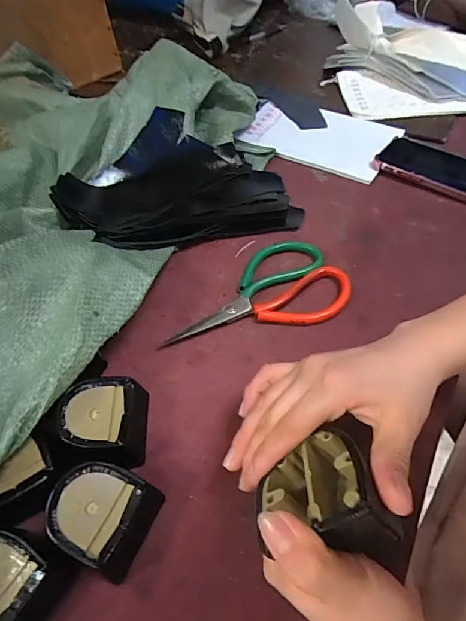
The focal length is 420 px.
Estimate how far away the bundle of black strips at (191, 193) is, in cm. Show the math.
Opposite edges: (63, 218), (283, 183)
Physical size ~ 26.1 cm
Size in pixels = sqrt((283 - 63)**2 + (218 - 183)**2) = 223 px
Distance from the camera = focal length * physical size / size in pixels = 420 * 26.1 / 223 = 49.2 cm
